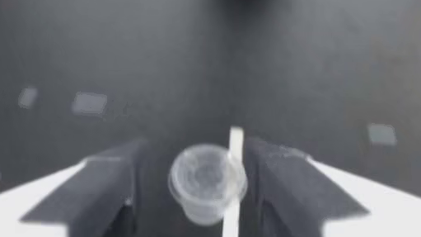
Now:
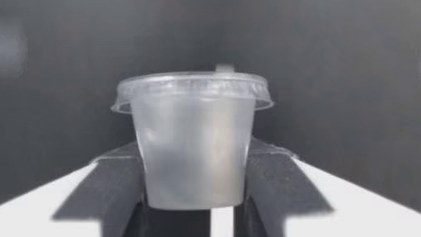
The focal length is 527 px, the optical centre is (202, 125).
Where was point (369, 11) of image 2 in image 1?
[336, 92]
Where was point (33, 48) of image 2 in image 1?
[112, 99]
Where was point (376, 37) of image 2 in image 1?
[339, 109]
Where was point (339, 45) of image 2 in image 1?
[314, 111]
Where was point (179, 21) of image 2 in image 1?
[209, 89]
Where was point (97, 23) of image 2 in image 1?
[155, 86]
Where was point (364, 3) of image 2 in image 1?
[333, 87]
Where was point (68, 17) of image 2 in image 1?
[136, 81]
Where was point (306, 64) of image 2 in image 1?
[291, 122]
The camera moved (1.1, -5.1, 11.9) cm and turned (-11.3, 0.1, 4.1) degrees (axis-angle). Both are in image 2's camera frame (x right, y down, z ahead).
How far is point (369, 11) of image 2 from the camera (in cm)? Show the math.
Match in image 1: (336, 92)
Lens distortion: small
Corrected for the turn = (336, 92) rotated by (11.3, -0.1, -4.1) degrees = (333, -25)
Shift in x = 333 - 369 = -36 px
Pixels from centre = 333 - 202 = 131 px
Depth = (focal length * move right - pixels from centre * move ahead) / shift = (527 * 1.1 - 131 * 11.9) / (-36) = (579.7 - 1558.9) / (-36) = -979.2 / (-36) = 27.2 cm
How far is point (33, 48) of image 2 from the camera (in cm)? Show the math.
Match in image 1: (112, 99)
Lens distortion: small
Corrected for the turn = (112, 99) rotated by (11.3, -0.1, -4.1) degrees = (103, -1)
Shift in x = 103 - 33 = 70 px
Pixels from centre = 103 - 202 = -99 px
Depth = (focal length * move right - pixels from centre * move ahead) / shift = (527 * 1.1 - (-99) * 11.9) / 70 = (579.7 - (-1178.1)) / 70 = 1757.8 / 70 = 25.1 cm
